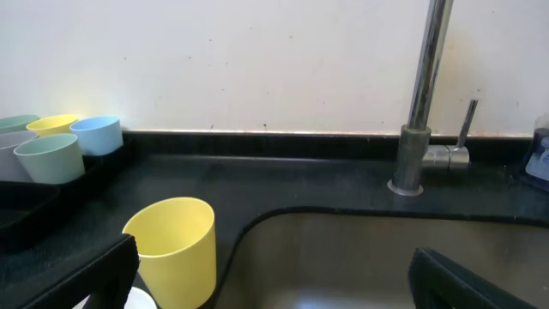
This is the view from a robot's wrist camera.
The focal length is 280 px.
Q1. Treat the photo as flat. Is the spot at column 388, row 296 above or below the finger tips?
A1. Below.

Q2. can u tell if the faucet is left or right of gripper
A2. Right.

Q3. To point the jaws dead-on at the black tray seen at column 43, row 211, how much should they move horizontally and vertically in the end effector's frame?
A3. 0.291 m left, 0.148 m down.

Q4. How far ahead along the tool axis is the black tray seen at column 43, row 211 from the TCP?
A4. 0.199 m.

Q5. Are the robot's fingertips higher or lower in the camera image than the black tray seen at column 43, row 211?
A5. Lower.

